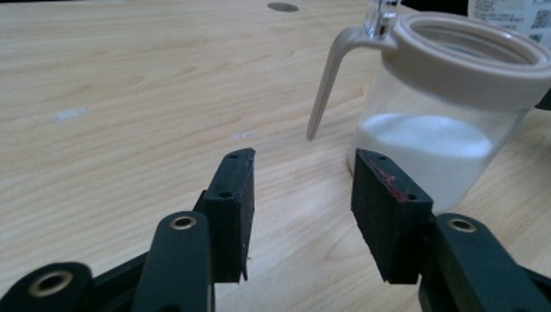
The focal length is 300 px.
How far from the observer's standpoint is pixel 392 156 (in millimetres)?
169

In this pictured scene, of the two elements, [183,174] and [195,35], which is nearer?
[183,174]

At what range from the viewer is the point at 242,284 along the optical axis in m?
0.14

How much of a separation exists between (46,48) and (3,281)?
250 millimetres

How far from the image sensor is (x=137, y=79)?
0.27 meters

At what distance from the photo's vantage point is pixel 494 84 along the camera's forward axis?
0.12 metres

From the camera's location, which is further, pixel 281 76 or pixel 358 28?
pixel 281 76

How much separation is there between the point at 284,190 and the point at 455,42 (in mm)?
133

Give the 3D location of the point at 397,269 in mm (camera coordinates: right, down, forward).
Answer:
(31, 29, 76)

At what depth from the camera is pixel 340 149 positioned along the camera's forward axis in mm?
224

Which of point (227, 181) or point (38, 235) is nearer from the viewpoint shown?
point (227, 181)

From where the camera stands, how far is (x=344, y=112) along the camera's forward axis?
262mm

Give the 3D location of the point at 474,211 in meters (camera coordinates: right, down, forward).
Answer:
(0.126, 0.035, 0.190)

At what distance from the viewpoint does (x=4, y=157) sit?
18.3cm

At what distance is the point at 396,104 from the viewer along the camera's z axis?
0.16 meters

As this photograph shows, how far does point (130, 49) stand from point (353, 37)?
251 mm

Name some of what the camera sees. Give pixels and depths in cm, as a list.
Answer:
- jar (441,129): 14.7 cm
